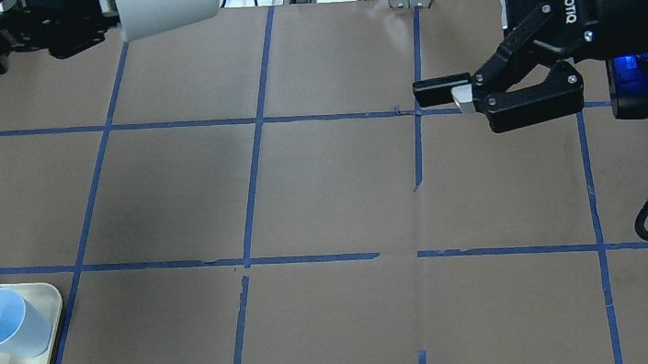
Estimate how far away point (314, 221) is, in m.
0.914
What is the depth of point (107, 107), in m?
1.024
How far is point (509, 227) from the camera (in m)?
0.896
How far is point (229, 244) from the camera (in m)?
0.907
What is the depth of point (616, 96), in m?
0.453
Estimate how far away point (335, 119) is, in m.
0.985
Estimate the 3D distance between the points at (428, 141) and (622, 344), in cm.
40.0
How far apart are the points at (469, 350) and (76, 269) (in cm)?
55.9
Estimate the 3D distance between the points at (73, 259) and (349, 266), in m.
0.394
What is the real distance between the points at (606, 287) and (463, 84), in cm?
52.4
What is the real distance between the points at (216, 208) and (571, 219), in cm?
50.8
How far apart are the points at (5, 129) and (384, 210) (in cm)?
62.3
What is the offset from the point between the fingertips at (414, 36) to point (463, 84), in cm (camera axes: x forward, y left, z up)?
-3.2, -3.0, -4.1
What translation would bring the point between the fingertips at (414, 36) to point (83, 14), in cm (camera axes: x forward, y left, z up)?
9.8, 27.3, 5.3
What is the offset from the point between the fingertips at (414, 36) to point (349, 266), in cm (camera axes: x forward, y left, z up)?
44.8, 8.3, -15.6
